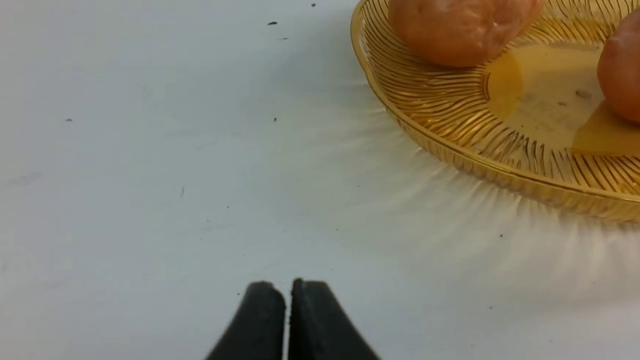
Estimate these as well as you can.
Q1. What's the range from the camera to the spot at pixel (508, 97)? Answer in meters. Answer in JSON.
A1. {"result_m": 0.365}

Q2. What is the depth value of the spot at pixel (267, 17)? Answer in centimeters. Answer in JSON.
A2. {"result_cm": 44.1}

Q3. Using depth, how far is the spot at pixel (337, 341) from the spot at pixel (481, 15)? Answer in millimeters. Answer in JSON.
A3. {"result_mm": 287}

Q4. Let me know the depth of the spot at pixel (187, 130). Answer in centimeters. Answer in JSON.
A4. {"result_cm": 35.1}

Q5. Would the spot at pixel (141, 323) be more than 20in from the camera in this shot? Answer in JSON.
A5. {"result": false}

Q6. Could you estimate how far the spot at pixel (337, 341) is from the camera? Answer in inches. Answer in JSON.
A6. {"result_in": 3.7}

